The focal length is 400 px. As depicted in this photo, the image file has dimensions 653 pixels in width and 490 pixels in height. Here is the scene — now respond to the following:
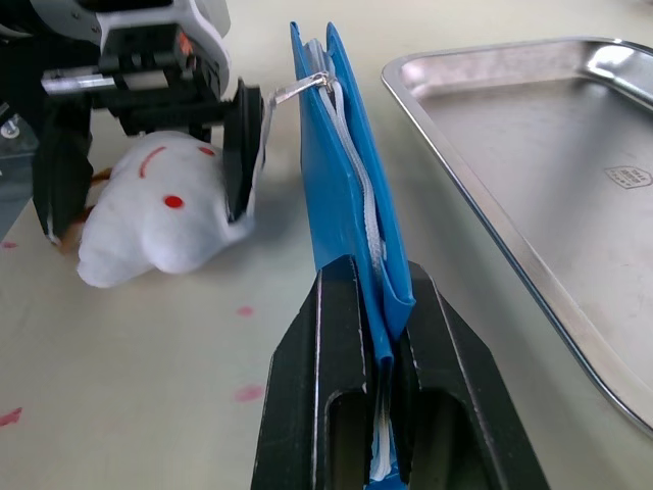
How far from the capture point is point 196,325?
16.5cm

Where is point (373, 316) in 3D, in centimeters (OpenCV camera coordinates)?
(0.8, 1.3, 7.0)

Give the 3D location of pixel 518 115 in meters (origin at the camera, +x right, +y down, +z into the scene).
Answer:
(0.137, -0.091, 0.287)

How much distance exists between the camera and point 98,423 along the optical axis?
137 mm

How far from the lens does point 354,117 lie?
4.60 inches

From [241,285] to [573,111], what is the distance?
27.1 cm

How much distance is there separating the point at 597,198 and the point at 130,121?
0.825 feet

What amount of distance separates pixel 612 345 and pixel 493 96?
0.222 meters

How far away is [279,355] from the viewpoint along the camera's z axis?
2.51 inches

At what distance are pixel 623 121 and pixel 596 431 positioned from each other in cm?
24.6

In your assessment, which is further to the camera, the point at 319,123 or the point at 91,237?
the point at 91,237

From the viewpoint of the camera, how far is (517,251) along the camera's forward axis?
0.539ft

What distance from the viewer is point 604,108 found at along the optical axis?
0.970ft

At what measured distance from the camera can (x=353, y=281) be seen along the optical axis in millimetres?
78

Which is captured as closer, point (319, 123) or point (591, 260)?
point (319, 123)

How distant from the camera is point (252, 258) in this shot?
7.47 inches

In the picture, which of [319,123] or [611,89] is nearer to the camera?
[319,123]
